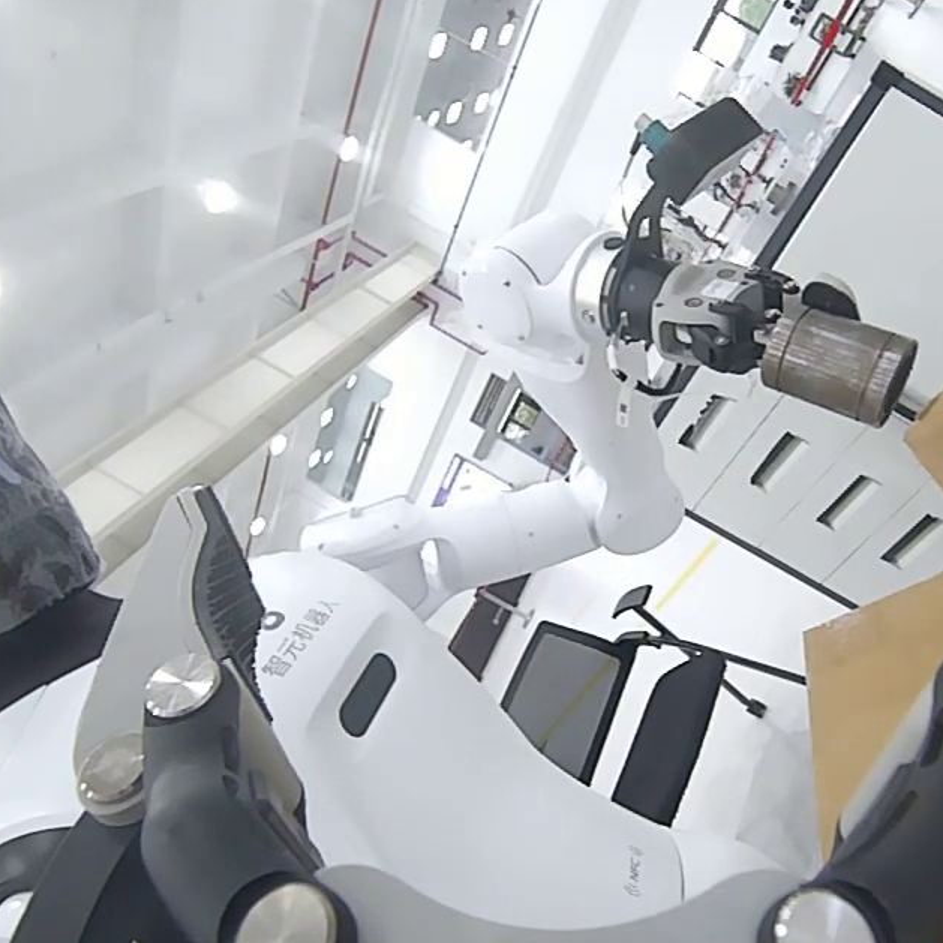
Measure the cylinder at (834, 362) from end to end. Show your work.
Real size ≈ 7.5 cm
Edges: (768, 339), (903, 386)
Apparent size = √((903 − 768)² + (386 − 339)²) = 143 px
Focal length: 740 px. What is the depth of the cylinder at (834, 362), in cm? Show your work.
Distance = focal length × real size ÷ apparent size = 740 × 7.5 ÷ 143 = 38.8 cm
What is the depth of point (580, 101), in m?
5.59
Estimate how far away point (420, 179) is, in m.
6.14
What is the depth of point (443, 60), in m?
5.71
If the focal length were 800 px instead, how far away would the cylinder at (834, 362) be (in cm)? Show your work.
Distance = focal length × real size ÷ apparent size = 800 × 7.5 ÷ 143 = 42.0 cm
